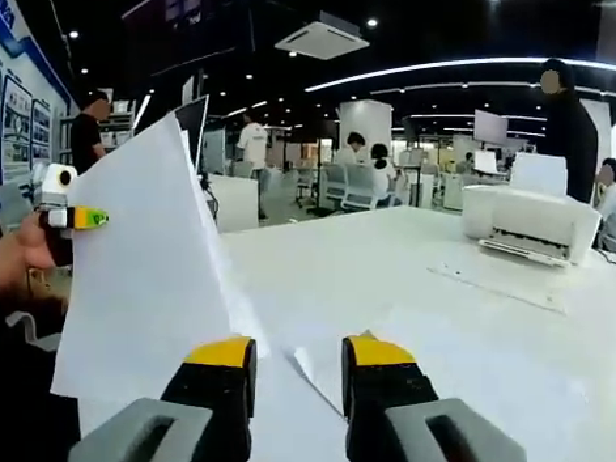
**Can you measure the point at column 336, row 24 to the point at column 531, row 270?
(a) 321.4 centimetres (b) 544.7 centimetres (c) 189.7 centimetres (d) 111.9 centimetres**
(a) 321.4 centimetres

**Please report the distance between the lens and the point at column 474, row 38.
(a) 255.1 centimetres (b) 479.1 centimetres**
(a) 255.1 centimetres

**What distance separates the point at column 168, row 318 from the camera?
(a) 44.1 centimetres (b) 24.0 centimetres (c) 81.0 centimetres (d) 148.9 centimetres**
(b) 24.0 centimetres

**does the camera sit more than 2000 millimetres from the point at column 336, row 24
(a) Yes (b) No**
(a) Yes

